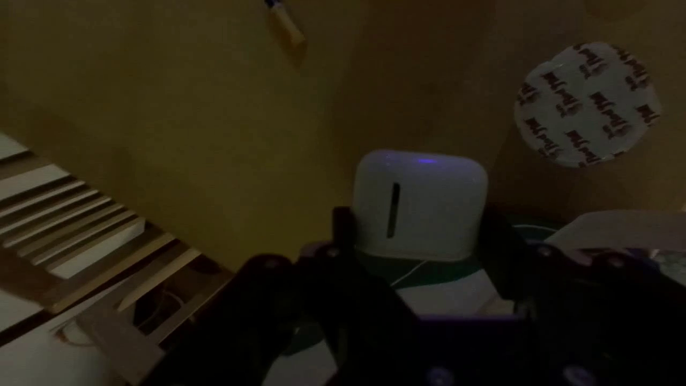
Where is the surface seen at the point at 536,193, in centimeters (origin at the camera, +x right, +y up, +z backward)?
(20.9, 0.0, -42.9)

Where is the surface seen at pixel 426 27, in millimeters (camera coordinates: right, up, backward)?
(88, 179, -423)

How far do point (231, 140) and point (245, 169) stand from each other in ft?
0.155

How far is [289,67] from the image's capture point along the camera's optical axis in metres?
0.502

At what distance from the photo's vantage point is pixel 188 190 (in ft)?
2.123

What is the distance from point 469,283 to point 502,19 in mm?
274

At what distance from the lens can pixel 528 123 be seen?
13.34 inches

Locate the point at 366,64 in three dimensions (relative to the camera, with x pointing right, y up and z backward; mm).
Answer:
(25, 152, -460)

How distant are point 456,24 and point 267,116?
266 millimetres

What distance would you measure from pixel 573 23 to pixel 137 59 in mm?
581

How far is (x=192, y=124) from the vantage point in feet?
1.961

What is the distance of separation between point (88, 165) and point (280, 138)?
1.418 feet

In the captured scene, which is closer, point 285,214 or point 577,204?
point 577,204

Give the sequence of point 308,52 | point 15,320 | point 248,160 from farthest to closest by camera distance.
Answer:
1. point 15,320
2. point 248,160
3. point 308,52

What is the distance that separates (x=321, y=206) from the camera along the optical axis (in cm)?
54.9

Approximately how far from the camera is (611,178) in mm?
395

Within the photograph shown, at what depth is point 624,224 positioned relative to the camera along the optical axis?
0.338m

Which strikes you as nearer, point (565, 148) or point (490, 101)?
point (565, 148)

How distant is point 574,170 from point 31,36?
86.0 centimetres

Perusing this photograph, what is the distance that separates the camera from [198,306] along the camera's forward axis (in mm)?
746

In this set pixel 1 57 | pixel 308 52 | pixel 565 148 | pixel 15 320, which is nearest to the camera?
pixel 565 148

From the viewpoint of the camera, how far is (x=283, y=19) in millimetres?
480
